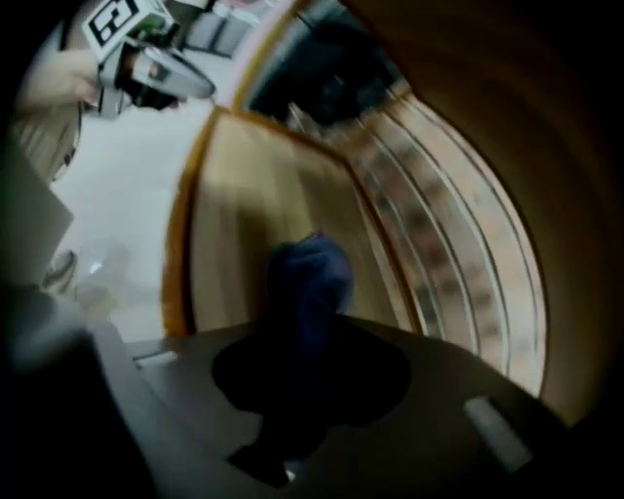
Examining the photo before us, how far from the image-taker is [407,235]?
28.0 centimetres

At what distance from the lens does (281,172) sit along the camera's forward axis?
0.18 m

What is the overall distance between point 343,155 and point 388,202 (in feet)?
0.48

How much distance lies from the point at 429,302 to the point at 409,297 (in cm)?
7.2

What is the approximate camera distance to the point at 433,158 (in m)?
0.22

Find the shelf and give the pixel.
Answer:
(244, 224)

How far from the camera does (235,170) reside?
0.448ft

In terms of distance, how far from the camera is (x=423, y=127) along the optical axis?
0.732 feet

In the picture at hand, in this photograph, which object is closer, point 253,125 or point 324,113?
point 253,125

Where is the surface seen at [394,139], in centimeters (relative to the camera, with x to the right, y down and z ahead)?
(19.6, -25.3, 28.0)

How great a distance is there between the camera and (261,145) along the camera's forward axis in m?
0.17

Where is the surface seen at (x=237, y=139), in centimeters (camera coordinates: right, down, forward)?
(-9.5, -13.4, 15.0)

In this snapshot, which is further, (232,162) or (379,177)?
(379,177)

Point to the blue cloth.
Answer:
(310, 278)

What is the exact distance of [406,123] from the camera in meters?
0.25

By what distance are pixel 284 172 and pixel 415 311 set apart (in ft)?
1.01

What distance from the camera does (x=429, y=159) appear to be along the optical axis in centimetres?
22.9

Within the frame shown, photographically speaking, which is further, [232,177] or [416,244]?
[416,244]

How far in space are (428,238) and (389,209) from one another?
107 millimetres
